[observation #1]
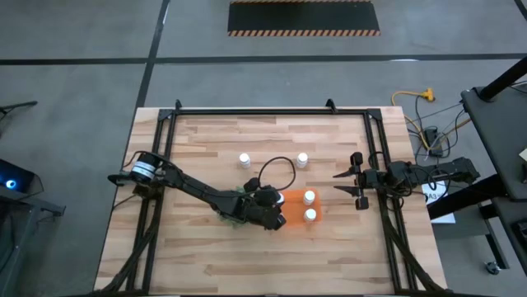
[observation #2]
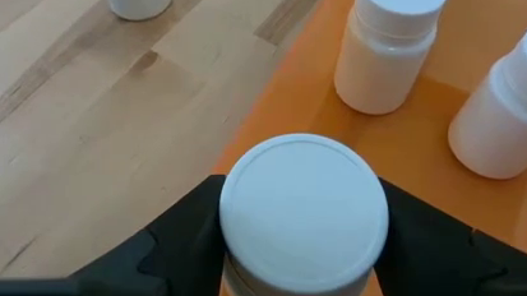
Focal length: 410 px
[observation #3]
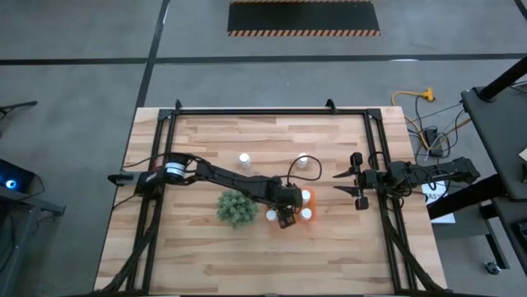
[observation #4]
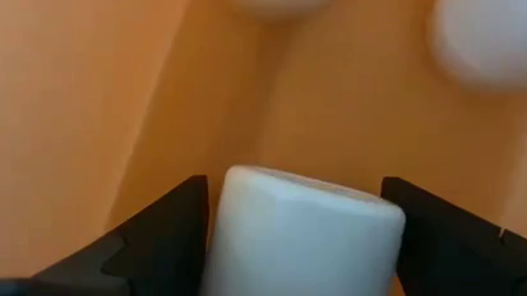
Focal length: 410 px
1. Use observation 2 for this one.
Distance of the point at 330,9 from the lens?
about 26.0 cm
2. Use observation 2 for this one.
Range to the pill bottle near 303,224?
about 8.6 cm
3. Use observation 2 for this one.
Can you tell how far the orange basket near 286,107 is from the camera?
about 22.6 cm
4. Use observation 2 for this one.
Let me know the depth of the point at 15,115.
about 22.3 cm
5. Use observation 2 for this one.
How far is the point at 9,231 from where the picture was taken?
about 19.4 cm
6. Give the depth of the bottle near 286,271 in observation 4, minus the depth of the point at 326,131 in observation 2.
-13.9 cm
